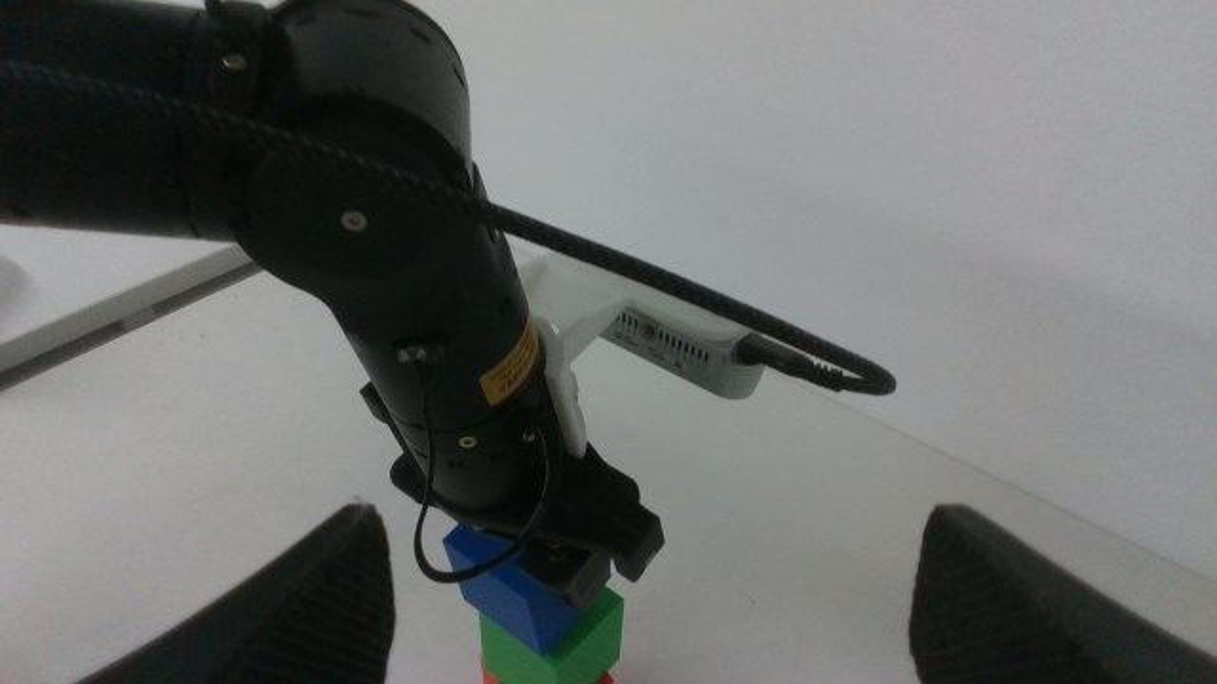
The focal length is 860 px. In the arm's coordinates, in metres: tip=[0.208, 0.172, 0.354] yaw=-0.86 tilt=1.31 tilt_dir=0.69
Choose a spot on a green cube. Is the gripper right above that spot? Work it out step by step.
Green cube: pixel (584, 654)
Going straight down, the gripper lands: below the image
Offset right in the image ~ -0.001 m
Offset up in the image ~ 0.164 m
Image right, in the arm's axes = (cos(yaw), sin(yaw)) = (cos(-0.86), sin(-0.86)) = (0.652, -0.758)
Image up, in the arm's axes = (-sin(yaw), cos(yaw)) = (0.758, 0.652)
Move = offset right * image right + offset up * image up = -0.001 * (0.652, -0.758) + 0.164 * (0.758, 0.652) = (0.124, 0.108) m
Goal = tip + move = (0.208, 0.172) + (0.124, 0.108) = (0.332, 0.280) m
Distance to move = sqrt(0.124**2 + 0.108**2) = 0.164 m
Lined up (within 0.02 m)? 0.164 >= 0.02, so no
